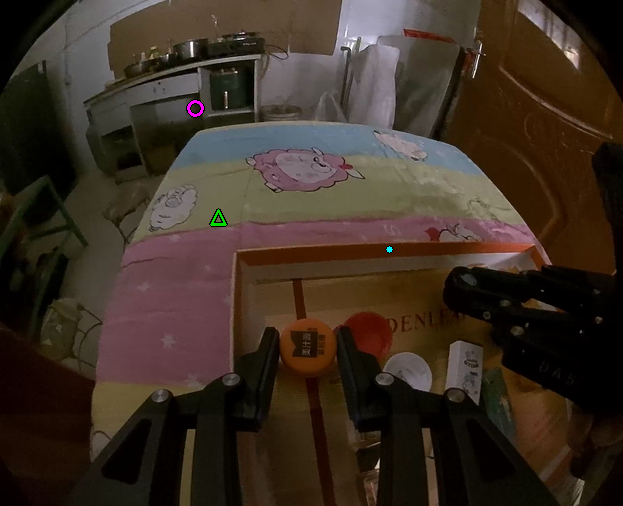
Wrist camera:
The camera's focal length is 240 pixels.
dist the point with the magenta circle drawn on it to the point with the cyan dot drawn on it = 170.7 cm
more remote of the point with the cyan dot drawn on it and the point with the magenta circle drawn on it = The point with the magenta circle drawn on it
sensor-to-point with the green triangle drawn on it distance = 19.9 cm
